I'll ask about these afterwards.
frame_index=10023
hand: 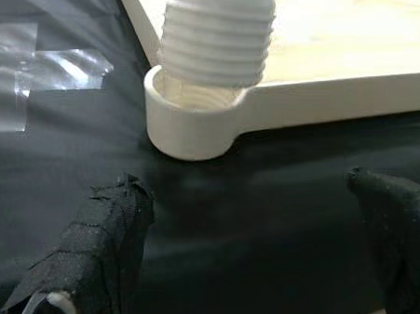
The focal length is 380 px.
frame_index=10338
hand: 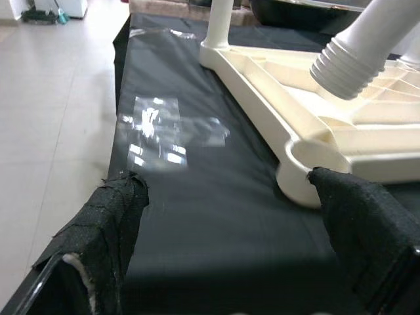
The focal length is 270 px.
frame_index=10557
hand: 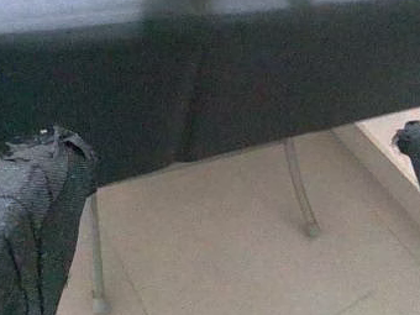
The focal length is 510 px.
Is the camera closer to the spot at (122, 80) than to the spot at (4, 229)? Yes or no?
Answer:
No.
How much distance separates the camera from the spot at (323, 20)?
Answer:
276 mm.
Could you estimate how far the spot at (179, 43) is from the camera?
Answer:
242 mm.
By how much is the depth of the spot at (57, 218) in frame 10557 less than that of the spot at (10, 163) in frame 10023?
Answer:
105 mm.
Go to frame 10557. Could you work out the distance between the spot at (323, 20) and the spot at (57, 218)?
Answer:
228 mm.
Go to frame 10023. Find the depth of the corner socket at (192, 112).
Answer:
191 mm.
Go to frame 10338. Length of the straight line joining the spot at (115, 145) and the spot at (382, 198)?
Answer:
225 mm.
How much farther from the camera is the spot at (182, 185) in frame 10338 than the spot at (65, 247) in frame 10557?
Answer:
134 mm.
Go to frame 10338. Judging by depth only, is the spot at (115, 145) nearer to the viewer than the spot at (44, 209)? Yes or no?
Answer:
Yes.
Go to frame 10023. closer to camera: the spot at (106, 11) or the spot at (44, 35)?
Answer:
The spot at (44, 35).
